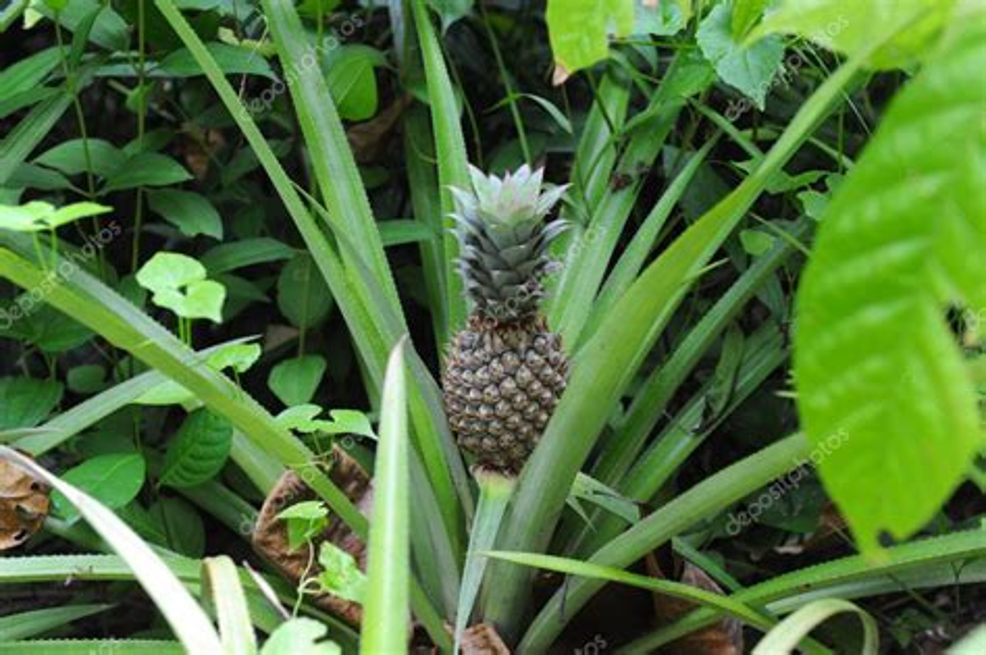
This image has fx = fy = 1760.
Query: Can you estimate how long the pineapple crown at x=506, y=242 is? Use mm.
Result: 122
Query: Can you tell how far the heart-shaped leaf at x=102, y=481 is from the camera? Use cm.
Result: 146.8
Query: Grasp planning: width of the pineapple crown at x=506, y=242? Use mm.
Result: 80
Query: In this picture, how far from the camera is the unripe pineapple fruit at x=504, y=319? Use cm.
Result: 146.7
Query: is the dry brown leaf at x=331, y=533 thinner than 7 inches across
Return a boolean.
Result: True
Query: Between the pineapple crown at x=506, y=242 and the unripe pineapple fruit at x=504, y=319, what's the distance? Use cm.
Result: 6.5
